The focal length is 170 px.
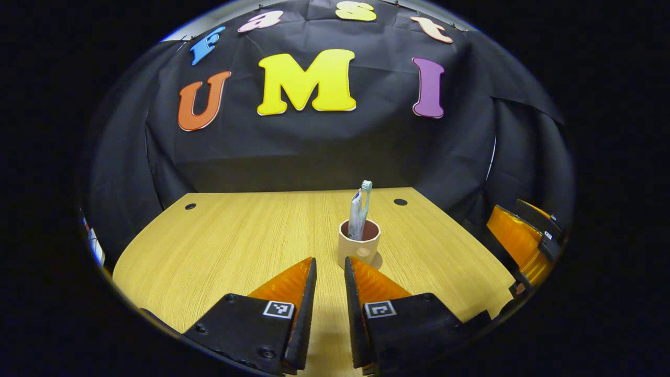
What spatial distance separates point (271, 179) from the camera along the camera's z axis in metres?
0.526

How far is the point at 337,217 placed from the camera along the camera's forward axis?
0.457 m

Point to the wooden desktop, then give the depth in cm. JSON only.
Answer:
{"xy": [235, 246], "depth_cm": 32.8}

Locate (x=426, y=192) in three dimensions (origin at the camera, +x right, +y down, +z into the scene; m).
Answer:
(0.379, 0.001, 0.601)

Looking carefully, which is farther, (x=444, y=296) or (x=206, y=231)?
(x=206, y=231)

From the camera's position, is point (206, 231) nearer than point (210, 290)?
No

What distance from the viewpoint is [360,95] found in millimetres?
417

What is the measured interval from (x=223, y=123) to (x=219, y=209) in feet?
1.041

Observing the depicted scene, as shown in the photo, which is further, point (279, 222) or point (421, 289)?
point (279, 222)

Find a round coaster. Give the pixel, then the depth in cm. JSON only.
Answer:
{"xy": [378, 260], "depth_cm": 31.1}

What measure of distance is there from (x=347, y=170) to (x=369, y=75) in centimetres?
36.9

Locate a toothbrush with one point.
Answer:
(367, 187)

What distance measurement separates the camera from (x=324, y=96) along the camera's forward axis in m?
0.412

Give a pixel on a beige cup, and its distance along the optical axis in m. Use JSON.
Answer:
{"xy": [359, 246], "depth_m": 0.250}

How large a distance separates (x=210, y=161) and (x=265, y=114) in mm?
268

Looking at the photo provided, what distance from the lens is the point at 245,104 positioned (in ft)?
1.280

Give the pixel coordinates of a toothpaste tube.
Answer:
(356, 214)

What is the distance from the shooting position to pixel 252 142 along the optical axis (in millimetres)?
447

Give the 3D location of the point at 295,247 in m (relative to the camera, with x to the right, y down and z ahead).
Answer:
(-0.083, 0.139, 0.345)

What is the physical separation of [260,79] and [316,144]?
0.313 m

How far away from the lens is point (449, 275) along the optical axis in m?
0.243

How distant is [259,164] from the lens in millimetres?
489
